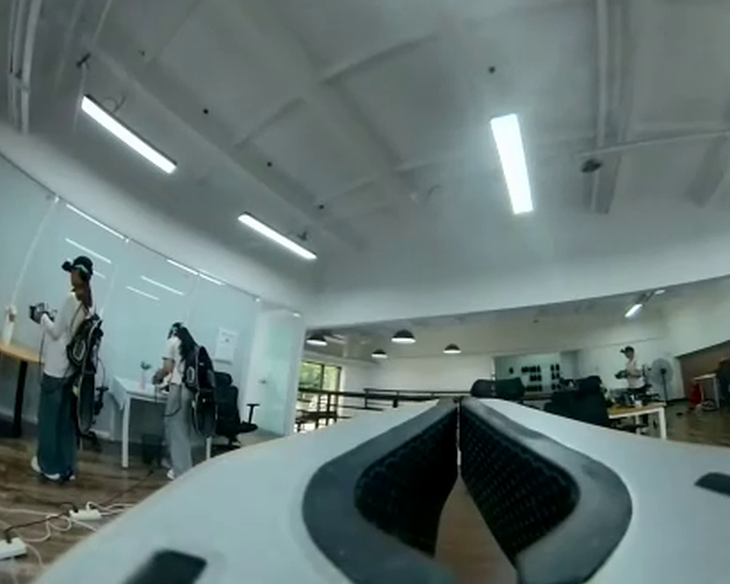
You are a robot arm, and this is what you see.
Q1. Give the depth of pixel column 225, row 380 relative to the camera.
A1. 3.75 m

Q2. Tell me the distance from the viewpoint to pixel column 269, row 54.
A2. 1.99 m

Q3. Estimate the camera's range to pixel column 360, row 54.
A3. 1.96 m

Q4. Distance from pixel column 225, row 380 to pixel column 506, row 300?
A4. 3.98 m

